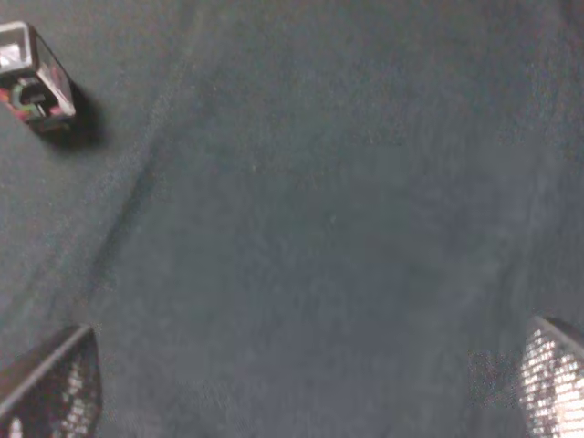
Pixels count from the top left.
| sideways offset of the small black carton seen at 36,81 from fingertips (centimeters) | 18 left |
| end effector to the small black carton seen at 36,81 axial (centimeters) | 31 |
